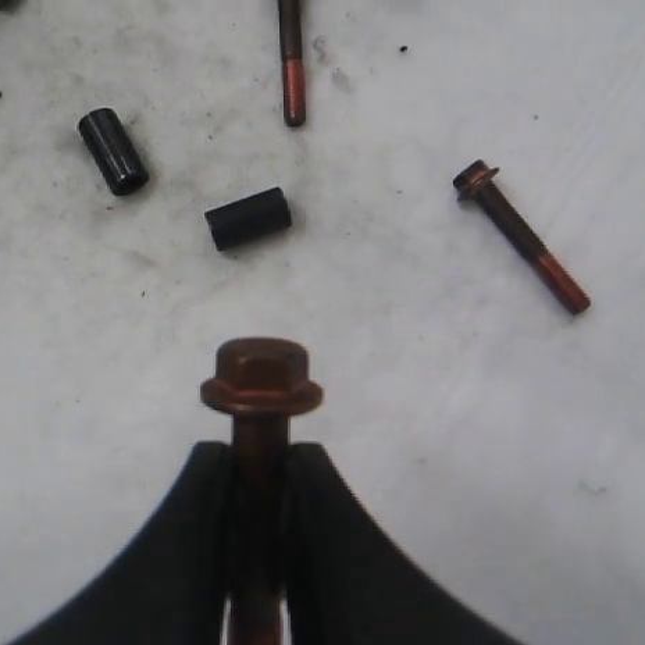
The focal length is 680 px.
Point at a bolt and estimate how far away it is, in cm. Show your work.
Position in the image: (476, 184)
Opposite edges: (465, 170), (589, 298)
Size in pixels = √((589 - 465)² + (298 - 170)²) = 178 px
True size ≈ 7.5 cm
Depth = focal length · true size / size in pixels = 680 · 7.5 / 178 = 28.7 cm
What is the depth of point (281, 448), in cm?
11.4
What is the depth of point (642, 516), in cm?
27.1
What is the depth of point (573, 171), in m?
0.297
